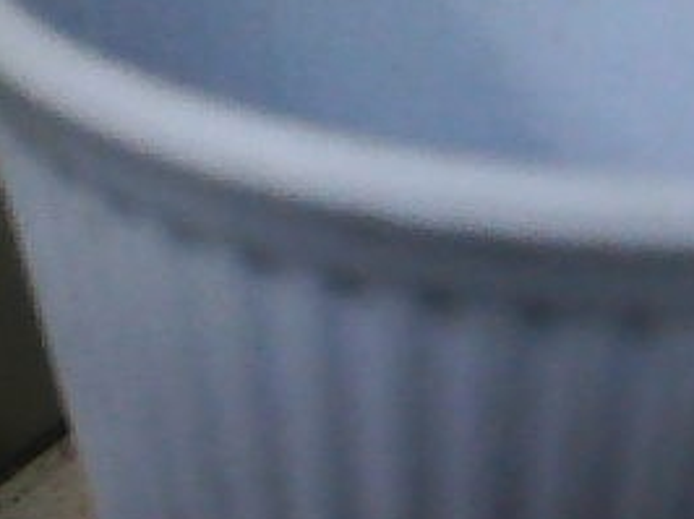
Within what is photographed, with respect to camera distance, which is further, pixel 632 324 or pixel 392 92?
pixel 392 92

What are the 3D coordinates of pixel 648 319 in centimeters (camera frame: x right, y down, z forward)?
(1.3, 0.3, 5.3)

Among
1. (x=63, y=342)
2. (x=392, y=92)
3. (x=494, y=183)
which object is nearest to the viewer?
(x=494, y=183)

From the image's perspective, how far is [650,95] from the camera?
0.120 m

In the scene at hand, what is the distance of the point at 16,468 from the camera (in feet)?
1.142

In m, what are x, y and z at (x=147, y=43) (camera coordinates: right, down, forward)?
(-0.015, -0.016, 0.101)

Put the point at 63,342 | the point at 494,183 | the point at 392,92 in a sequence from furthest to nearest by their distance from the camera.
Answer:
1. the point at 392,92
2. the point at 63,342
3. the point at 494,183

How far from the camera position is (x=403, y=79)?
121 millimetres

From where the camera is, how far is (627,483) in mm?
58

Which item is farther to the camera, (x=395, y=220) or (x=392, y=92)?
(x=392, y=92)

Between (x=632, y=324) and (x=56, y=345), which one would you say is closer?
(x=632, y=324)

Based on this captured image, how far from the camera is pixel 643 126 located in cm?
12.1

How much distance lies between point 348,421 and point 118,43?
48 mm

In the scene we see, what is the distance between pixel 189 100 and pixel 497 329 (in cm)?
1.6

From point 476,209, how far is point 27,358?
0.345 meters

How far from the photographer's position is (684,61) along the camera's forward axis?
117 millimetres

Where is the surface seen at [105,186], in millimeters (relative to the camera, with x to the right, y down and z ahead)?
(-11, -3, 60)

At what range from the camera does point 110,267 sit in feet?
0.208

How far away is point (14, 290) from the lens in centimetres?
41.0

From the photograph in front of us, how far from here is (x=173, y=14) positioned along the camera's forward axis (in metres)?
0.104

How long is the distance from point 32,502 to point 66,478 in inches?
0.45

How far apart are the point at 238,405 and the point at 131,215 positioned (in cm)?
1.0
